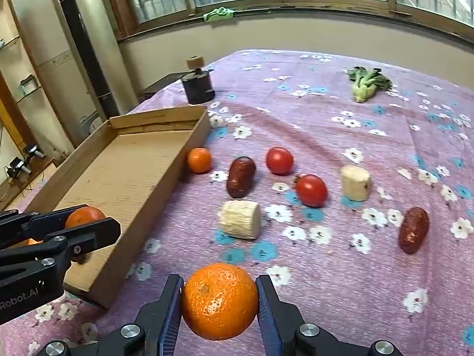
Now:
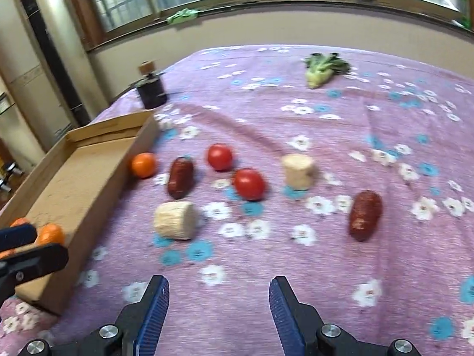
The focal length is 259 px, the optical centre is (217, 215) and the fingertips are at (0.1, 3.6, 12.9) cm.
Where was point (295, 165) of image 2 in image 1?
[354, 176]
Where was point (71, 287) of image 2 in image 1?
[121, 279]
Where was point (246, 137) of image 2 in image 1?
[300, 143]
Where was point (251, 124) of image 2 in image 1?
[306, 131]
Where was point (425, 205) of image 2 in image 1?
[462, 225]
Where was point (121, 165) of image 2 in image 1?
[178, 157]
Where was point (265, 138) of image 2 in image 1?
[321, 147]
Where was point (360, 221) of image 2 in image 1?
[412, 235]
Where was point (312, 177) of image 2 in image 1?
[367, 190]
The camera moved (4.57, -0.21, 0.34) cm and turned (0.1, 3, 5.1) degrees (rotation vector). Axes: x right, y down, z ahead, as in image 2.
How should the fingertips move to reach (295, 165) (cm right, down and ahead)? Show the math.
Match in image 1: (354, 176)
Lens distortion: too large to triangulate
Depth by eye ≈ 23.0 cm
Right of the camera ≈ 7.2 cm
Down from the camera ≈ -4.7 cm
From the fingertips = (right, down, depth) − fingertips = (7.2, -4.7, 23.0) − (0.1, 3.6, 12.9) = (7.1, -8.3, 10.1) cm
Is that point where the fingertips would close? no
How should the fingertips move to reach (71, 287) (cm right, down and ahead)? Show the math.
Match in image 1: (121, 279)
Lens distortion: too large to triangulate
Depth by eye ≈ 21.5 cm
Right of the camera ≈ -14.1 cm
Down from the camera ≈ 7.0 cm
From the fingertips = (right, down, depth) − fingertips = (-14.1, 7.0, 21.5) − (0.1, 3.6, 12.9) = (-14.2, 3.4, 8.6) cm
Is that point where the fingertips would close? no
